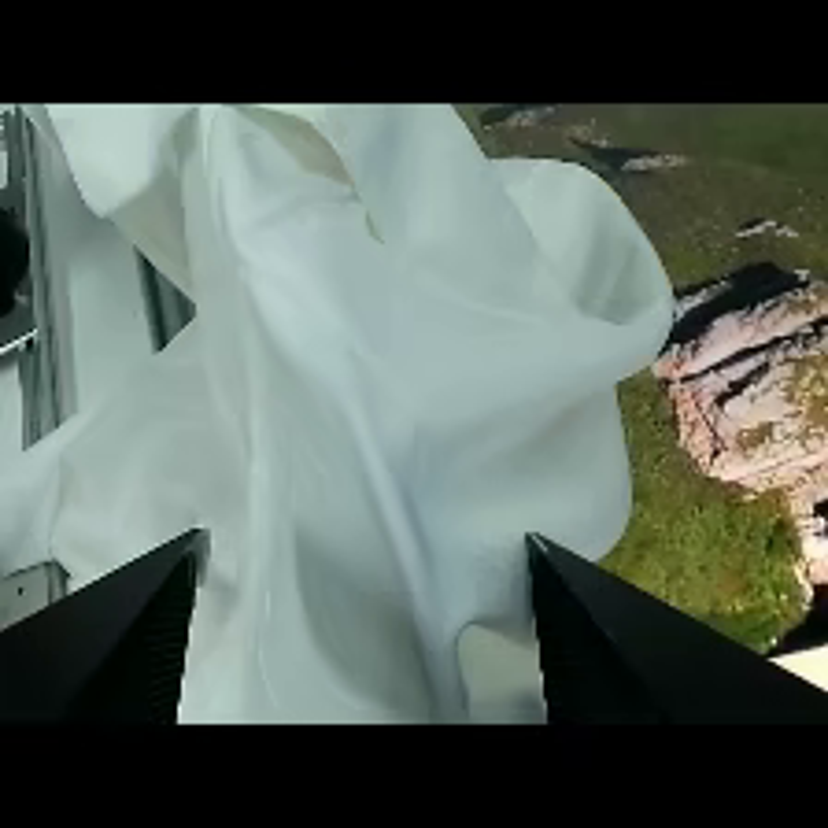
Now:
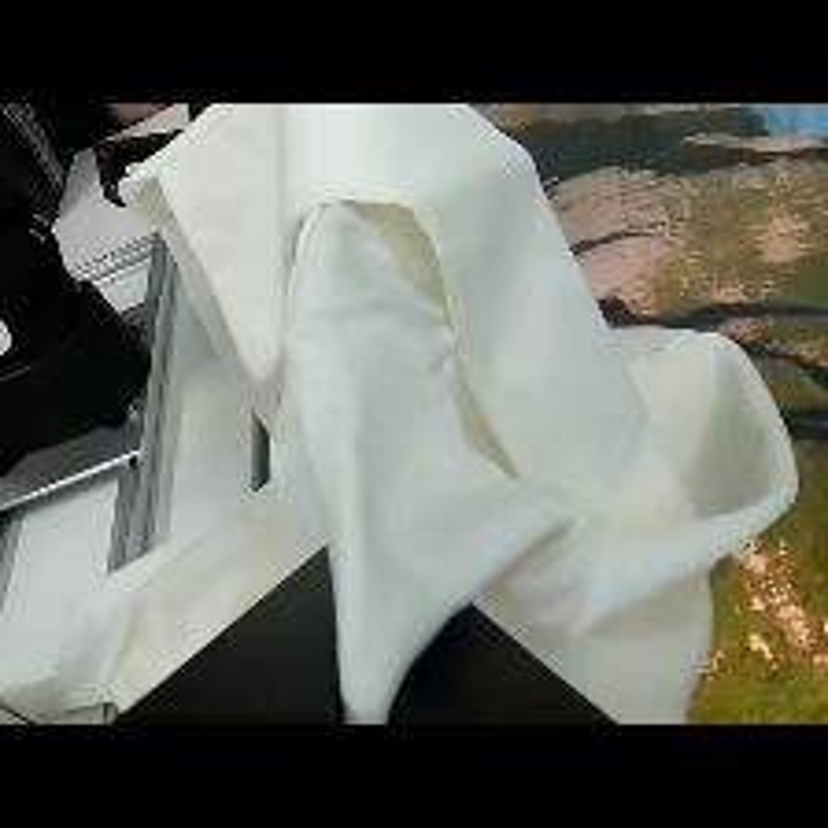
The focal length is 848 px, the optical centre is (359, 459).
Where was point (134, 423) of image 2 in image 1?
[23, 306]
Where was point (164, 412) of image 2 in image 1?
[51, 294]
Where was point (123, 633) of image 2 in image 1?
[53, 496]
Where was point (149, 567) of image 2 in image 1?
[67, 434]
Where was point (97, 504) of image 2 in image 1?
[0, 389]
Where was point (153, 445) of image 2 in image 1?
[46, 325]
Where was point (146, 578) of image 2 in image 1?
[66, 444]
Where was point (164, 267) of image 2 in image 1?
[23, 148]
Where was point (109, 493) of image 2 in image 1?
[9, 377]
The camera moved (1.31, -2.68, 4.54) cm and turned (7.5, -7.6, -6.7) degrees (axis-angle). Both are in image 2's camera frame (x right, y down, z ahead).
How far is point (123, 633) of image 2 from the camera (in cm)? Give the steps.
Same point in image 1: (53, 496)
Lens distortion: small
Corrected for the turn = (53, 496) rotated by (-7.5, 7.6, 6.7) degrees = (164, 576)
Shift in y = 576 - 633 = -57 px
Pixels from centre = 576 - 459 = 117 px
Depth = (focal length · move down - pixels from centre · move ahead) / shift = (848 · (-2.68) - 117 · 4.54) / (-57) = (-2272.64 - 531.18) / (-57) = -2803.82 / (-57) = 49.2 cm
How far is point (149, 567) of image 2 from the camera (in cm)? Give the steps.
Same point in image 1: (67, 434)
Lens distortion: small
Corrected for the turn = (67, 434) rotated by (-7.5, 7.6, 6.7) degrees = (186, 518)
Shift in y = 518 - 567 = -49 px
Pixels from centre = 518 - 459 = 59 px
Depth = (focal length · move down - pixels from centre · move ahead) / shift = (848 · (-2.68) - 59 · 4.54) / (-49) = (-2272.64 - 267.86) / (-49) = -2540.5 / (-49) = 51.8 cm
